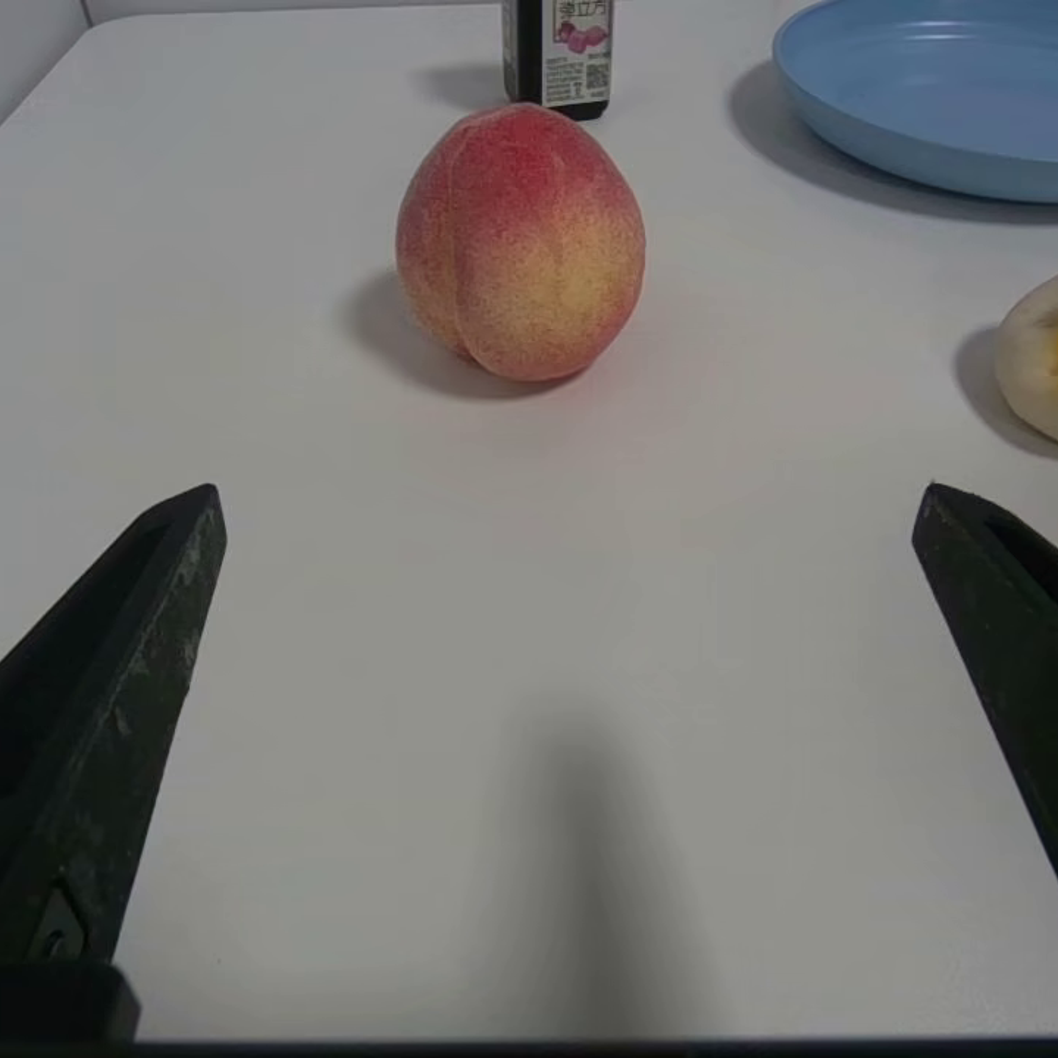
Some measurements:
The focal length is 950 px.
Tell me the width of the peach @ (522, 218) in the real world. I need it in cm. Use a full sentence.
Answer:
To fit around the peach @ (522, 218), the fingers should spread 7.0 cm.
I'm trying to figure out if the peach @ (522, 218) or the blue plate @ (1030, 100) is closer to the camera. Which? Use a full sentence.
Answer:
Of the peach @ (522, 218) and the blue plate @ (1030, 100), the lower depth value goes to the peach.
